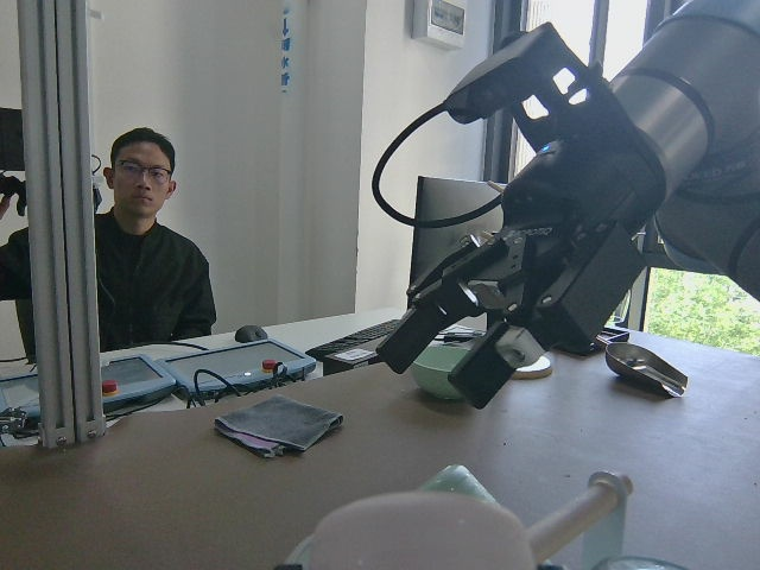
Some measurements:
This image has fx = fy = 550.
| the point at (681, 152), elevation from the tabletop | 33.9 centimeters. |
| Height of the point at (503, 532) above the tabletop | 23.4 centimeters. |
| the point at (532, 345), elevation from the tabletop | 23.6 centimeters. |
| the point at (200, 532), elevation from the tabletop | 0.0 centimeters. |
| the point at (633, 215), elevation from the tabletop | 30.2 centimeters. |
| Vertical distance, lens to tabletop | 31.0 centimeters. |
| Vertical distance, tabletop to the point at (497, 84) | 37.1 centimeters. |
